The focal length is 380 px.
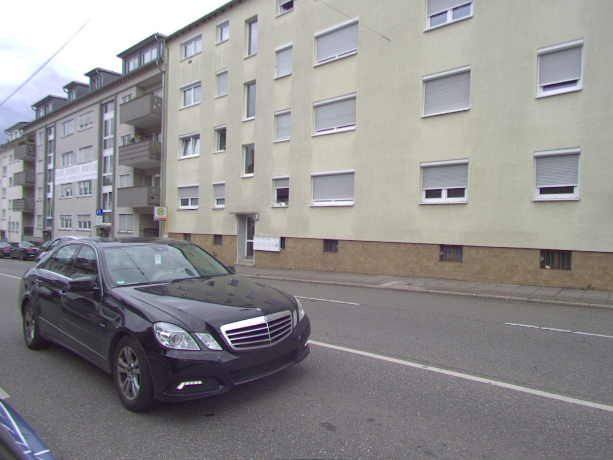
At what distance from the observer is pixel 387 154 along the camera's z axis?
13.9 m

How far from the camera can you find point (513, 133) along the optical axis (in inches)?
442

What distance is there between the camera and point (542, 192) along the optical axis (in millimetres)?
10981

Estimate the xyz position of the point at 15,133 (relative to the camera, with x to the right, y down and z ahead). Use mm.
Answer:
(-35427, -11439, 47320)

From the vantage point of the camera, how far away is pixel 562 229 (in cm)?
1041

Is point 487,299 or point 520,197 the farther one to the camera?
point 520,197

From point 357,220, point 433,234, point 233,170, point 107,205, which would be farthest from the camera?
point 107,205

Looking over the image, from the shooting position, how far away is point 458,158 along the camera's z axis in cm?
1225

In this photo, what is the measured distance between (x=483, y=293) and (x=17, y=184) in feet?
156

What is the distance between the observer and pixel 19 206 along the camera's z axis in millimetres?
40666

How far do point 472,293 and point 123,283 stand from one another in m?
8.20

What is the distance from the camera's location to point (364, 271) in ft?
47.5

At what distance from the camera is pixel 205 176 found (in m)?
21.1

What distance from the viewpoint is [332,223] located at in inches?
608

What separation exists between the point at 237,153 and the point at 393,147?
8713mm

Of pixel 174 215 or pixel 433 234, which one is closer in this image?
pixel 433 234

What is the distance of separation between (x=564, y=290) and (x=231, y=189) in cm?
1482

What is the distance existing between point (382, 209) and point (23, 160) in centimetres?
4374

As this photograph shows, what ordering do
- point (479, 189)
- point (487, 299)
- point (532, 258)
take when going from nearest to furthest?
1. point (487, 299)
2. point (532, 258)
3. point (479, 189)

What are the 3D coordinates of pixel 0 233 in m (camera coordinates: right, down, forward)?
(-37.04, 0.36, 47.10)

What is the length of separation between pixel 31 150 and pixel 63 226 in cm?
1117

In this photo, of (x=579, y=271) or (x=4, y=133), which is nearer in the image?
(x=579, y=271)

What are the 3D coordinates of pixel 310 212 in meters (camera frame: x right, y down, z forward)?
(0.16, -0.73, 16.20)
